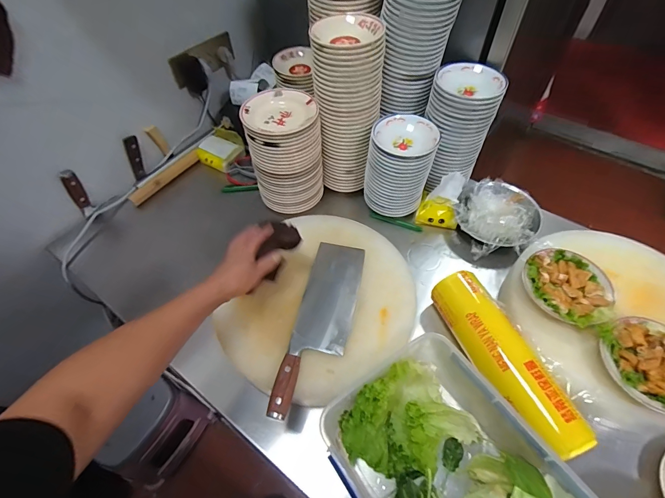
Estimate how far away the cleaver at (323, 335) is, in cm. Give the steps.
Endpoints: (341, 245), (283, 420)
True size: about 32.4 cm
Size in the image = sqrt((341 - 283)^2 + (420 - 245)^2) = 184 px
Focal length: about 350 px
Depth = focal length * true size / size in the image = 350 * 32.4 / 184 = 61.6 cm
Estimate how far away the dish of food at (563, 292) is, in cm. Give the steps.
Endpoints: (525, 288), (613, 289)
True size: about 15.5 cm
Size in the image = sqrt((613 - 525)^2 + (289 - 288)^2) = 88 px
Depth = focal length * true size / size in the image = 350 * 15.5 / 88 = 61.6 cm
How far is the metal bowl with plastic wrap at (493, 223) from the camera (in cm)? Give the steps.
Endpoints: (455, 218), (541, 218)
True size: about 19.5 cm
Size in the image = 541 - 455 = 86 px
Depth = focal length * true size / size in the image = 350 * 19.5 / 86 = 79.4 cm
